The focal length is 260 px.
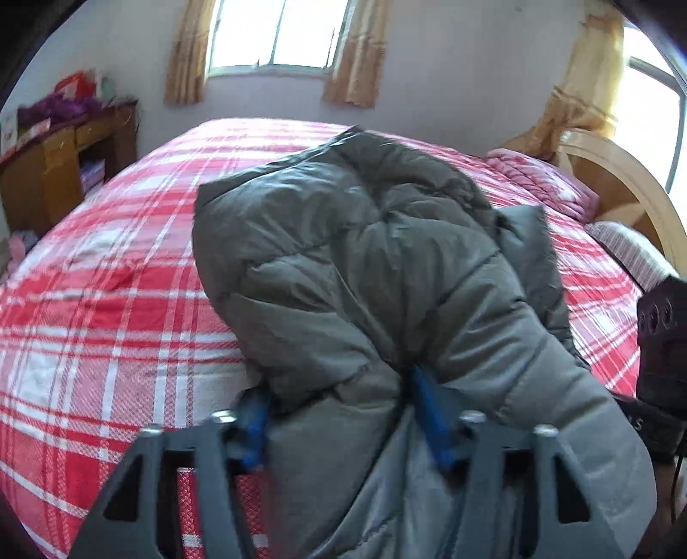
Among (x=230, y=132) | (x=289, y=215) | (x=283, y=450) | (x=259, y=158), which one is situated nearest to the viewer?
(x=283, y=450)

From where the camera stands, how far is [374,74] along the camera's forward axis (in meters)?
1.596

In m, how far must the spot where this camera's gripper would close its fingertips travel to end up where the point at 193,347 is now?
0.110

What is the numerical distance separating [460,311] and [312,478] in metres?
0.097

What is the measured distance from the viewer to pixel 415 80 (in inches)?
67.47

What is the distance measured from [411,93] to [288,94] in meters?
1.053

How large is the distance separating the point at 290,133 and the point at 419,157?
0.786 m

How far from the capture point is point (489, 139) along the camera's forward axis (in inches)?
83.61

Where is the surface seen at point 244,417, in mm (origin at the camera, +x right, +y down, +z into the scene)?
(-36, 42, 83)

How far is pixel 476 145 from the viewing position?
85.83 inches

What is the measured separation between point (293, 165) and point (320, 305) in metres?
0.085

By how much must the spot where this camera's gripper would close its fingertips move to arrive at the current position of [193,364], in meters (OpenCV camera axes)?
(-0.100, 0.010, 0.022)

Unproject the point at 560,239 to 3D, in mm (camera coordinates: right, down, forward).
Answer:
(575, -155, 533)

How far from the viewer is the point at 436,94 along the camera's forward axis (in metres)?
1.812

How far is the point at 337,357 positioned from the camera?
0.339 ft

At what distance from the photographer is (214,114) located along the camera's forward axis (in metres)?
1.602

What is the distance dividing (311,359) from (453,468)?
6.5cm

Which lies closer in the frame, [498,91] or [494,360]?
[494,360]

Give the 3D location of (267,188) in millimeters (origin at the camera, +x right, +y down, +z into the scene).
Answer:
(-37, -53, 118)

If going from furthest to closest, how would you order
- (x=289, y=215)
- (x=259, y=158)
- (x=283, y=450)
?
(x=259, y=158) → (x=289, y=215) → (x=283, y=450)

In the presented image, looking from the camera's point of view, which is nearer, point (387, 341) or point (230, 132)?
point (387, 341)

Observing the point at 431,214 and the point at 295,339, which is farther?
the point at 431,214

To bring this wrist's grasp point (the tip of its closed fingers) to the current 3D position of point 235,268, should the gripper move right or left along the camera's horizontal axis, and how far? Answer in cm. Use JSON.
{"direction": "left", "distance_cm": 4.6}

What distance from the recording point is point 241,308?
0.348 feet

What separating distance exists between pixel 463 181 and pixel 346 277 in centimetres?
9.9

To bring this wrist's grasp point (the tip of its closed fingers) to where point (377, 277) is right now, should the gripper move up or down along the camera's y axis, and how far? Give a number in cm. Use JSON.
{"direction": "up", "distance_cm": 4.4}

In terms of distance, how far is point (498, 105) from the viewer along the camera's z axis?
1781 mm
